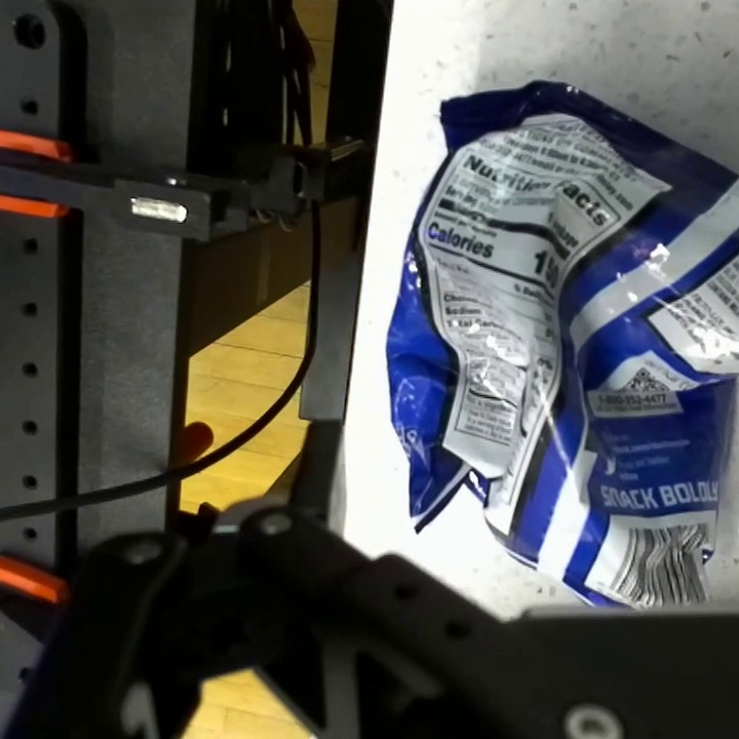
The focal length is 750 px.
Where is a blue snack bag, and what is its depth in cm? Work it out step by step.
Pixel: (616, 273)
Edge pixels: (509, 551), (715, 163)
Apparent size = √((715 − 509)² + (551 − 163)²) = 439 px
True size ≈ 11.8 cm
Depth = focal length × true size / apparent size = 750 × 11.8 / 439 = 20.2 cm
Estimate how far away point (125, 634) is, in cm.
9.1
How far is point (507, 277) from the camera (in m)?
0.186
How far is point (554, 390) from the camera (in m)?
0.188
